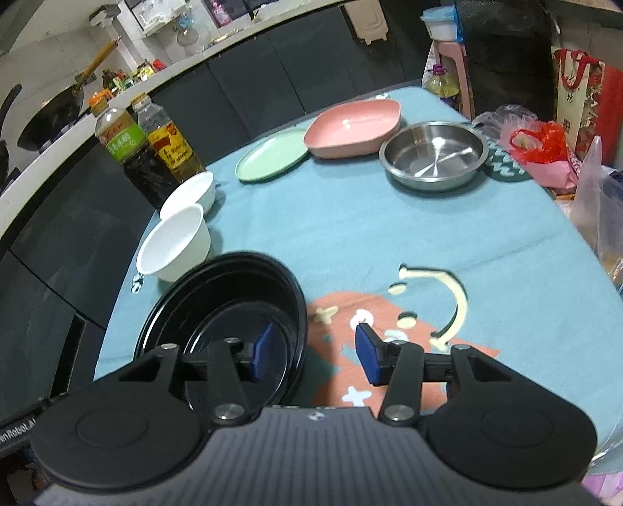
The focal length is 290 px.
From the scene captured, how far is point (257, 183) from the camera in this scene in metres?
0.423

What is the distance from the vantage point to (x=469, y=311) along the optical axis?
18.5 centimetres

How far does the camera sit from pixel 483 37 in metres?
0.646

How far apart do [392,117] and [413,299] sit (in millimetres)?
298

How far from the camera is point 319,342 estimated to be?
0.720 ft

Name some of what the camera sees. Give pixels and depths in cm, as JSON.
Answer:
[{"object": "table", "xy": [351, 234], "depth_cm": 28.3}]

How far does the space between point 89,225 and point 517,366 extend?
0.715m

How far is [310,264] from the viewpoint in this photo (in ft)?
0.910

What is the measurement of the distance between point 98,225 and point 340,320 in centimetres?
58.4

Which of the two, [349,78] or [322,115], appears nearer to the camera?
[322,115]

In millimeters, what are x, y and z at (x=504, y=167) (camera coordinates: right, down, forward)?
(208, -98, 254)

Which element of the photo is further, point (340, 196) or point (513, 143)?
point (513, 143)

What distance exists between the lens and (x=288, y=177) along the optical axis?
39.9 centimetres

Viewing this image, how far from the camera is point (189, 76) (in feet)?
3.576

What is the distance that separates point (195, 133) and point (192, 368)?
119.7 cm

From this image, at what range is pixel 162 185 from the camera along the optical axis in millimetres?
480

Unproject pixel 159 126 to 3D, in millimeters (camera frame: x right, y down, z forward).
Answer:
(-256, -220, 399)

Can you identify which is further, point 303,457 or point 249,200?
point 249,200
